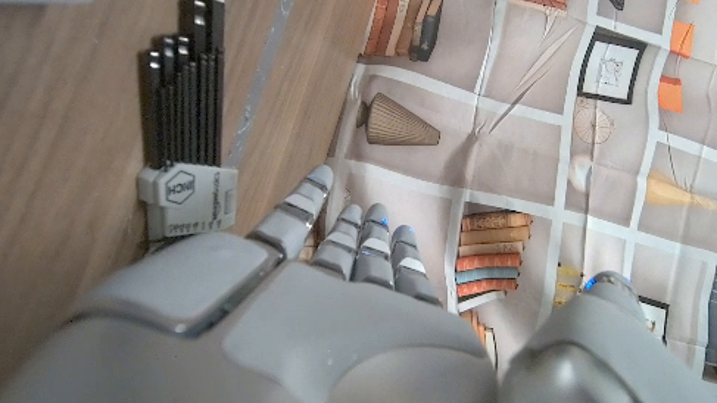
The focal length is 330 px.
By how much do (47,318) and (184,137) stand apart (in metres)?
0.09

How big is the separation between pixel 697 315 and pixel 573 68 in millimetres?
437

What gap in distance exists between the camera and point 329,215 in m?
0.50

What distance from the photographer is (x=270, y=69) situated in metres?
0.27

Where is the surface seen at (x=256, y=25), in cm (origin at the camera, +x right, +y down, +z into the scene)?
(-6.4, -10.6, 22.9)

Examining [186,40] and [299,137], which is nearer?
[186,40]

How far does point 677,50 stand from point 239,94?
0.70 meters

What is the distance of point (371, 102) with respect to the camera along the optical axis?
513 mm

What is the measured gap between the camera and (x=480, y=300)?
0.49m

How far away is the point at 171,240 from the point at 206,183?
0.03 metres

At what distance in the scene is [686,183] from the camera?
470 millimetres

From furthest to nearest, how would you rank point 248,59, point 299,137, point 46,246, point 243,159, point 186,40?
point 299,137 → point 243,159 → point 248,59 → point 186,40 → point 46,246

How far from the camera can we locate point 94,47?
13.4 centimetres

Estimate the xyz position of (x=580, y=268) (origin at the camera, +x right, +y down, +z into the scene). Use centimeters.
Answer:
(33.9, 9.4, 45.1)

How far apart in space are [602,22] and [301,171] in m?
0.55

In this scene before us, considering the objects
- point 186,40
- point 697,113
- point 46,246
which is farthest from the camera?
point 697,113

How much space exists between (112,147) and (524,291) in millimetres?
506

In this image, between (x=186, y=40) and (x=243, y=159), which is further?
(x=243, y=159)

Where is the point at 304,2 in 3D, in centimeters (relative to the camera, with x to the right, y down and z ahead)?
(-4.3, -15.5, 28.9)

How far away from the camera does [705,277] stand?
0.47 meters

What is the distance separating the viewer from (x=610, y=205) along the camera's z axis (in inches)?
18.30

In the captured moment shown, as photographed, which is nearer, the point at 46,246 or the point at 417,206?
the point at 46,246

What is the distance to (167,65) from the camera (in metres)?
0.16
